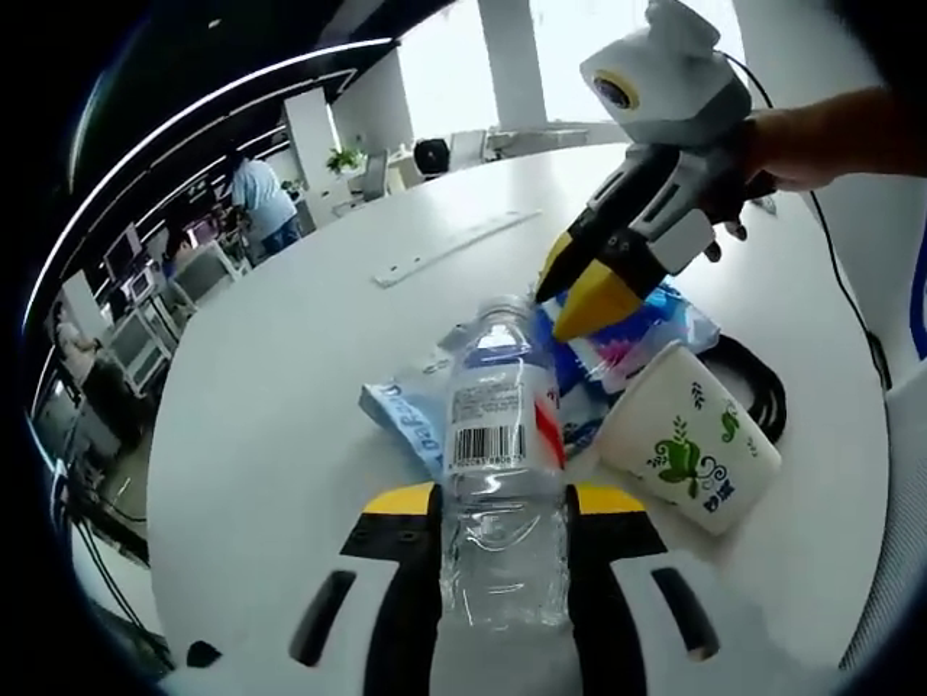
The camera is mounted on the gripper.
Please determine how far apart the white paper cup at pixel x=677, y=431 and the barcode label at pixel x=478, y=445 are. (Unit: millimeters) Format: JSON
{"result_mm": 82}

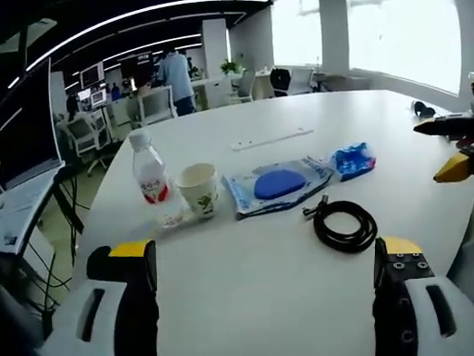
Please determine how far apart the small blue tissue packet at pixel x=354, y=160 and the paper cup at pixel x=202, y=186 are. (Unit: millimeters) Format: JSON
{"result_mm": 359}

